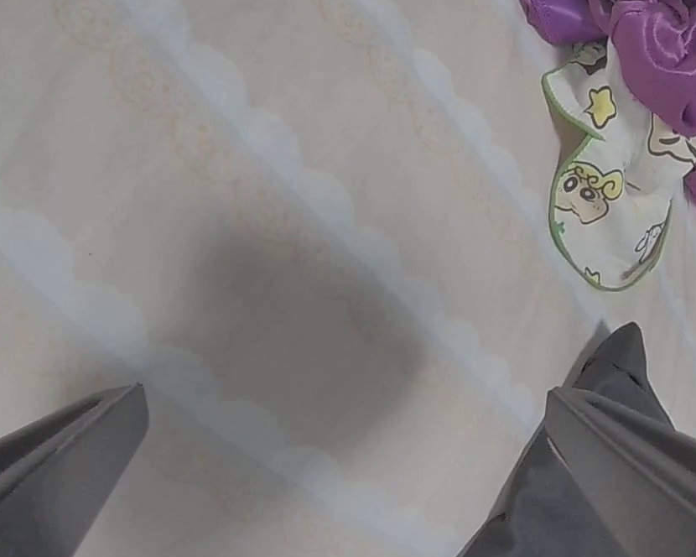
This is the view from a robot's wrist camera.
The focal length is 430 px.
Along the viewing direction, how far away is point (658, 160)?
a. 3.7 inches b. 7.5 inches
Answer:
b
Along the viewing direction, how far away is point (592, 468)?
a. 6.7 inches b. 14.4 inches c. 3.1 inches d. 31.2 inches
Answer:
c
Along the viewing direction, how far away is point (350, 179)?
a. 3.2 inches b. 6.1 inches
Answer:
b
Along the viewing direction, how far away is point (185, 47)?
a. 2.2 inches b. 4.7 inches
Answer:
b
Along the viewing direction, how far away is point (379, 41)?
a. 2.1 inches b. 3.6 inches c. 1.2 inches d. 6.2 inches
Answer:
d
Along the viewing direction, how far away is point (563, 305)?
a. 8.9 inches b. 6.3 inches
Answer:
a
